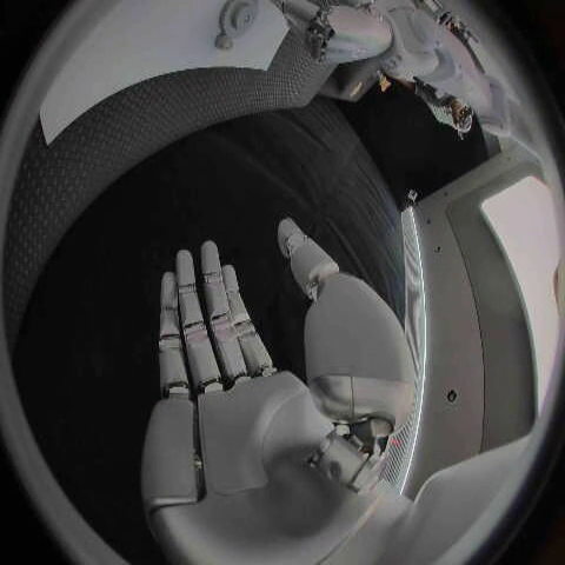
how far away is point column 168, row 153 from the camera in this shot
a) 8 in b) 19 in c) 13 in d) 30 in
a
Please tell me whether point column 153, row 215 or point column 197, row 165 is farther from the camera.
a) point column 153, row 215 b) point column 197, row 165
b
Is point column 181, row 131 nearer to the camera than point column 160, row 130, or the other way round?
a) point column 181, row 131 b) point column 160, row 130
b
